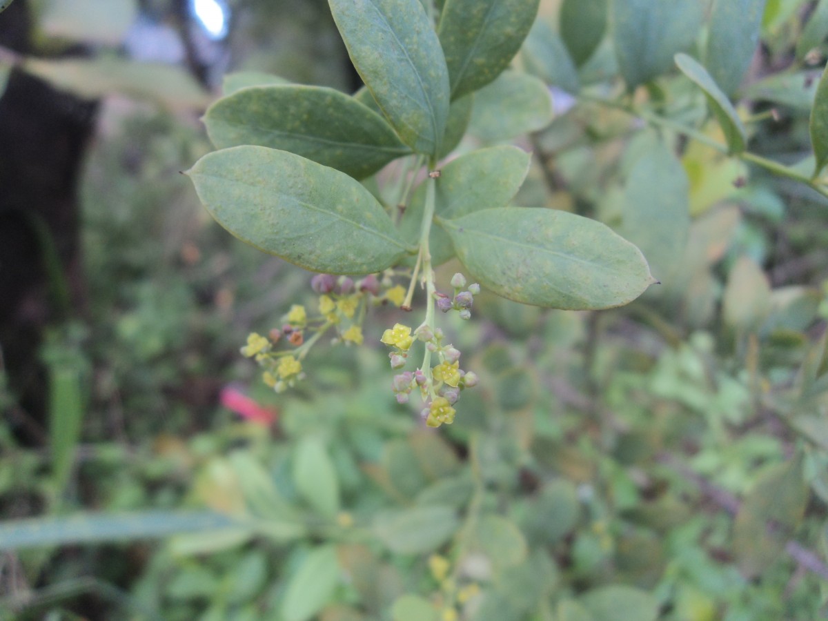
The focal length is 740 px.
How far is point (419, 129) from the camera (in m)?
0.131
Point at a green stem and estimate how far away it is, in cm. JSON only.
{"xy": [428, 268], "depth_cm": 13.0}
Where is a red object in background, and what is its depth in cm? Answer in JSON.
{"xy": [247, 406], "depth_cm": 48.1}
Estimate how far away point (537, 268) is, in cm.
12.0
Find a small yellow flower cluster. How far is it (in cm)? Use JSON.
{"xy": [330, 313], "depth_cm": 14.8}
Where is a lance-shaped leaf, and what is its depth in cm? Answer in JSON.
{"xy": [297, 210], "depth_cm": 11.7}
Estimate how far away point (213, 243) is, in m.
0.702
